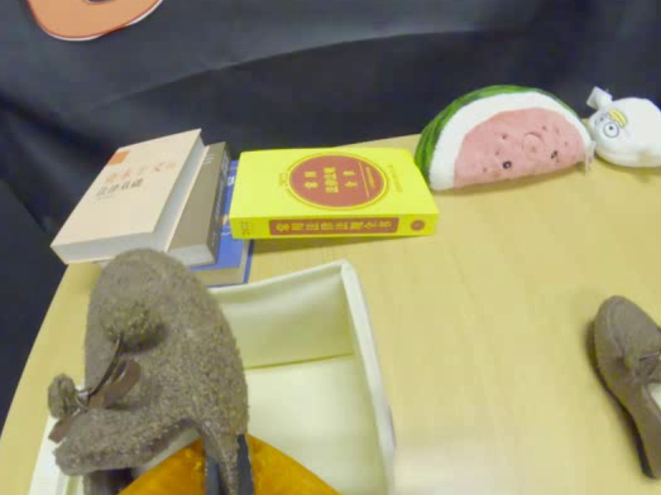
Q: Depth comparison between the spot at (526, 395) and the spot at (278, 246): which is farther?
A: The spot at (278, 246).
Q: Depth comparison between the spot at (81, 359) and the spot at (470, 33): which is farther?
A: The spot at (470, 33).
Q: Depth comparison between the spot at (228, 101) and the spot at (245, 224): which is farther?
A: The spot at (228, 101).
